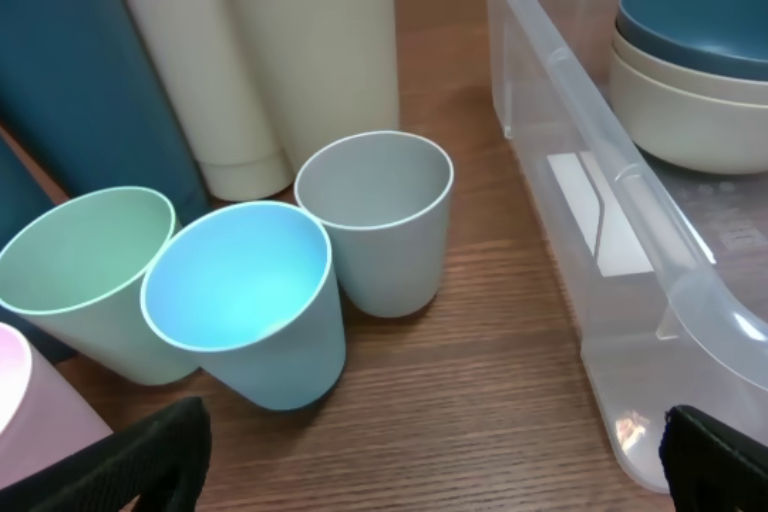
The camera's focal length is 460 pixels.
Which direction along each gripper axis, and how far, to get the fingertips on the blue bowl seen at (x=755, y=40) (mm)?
247 mm right, 67 mm up and 327 mm forward
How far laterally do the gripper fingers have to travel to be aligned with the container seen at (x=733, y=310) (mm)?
74 mm right
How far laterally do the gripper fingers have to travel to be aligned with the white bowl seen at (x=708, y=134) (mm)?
168 mm right
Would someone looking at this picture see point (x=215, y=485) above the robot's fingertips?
no
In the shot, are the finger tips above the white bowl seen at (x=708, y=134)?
no
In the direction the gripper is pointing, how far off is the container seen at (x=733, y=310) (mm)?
about 27 mm
